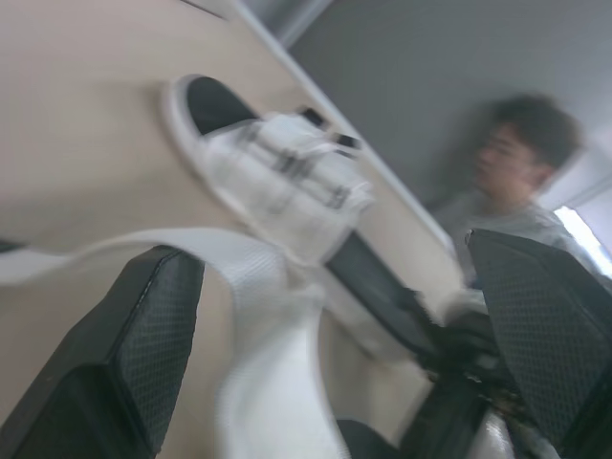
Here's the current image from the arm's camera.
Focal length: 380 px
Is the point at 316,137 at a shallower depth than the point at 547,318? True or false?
False
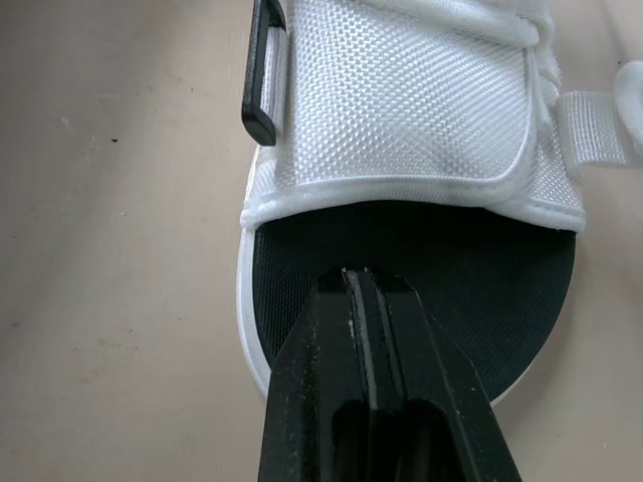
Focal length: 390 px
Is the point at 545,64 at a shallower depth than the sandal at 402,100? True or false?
False
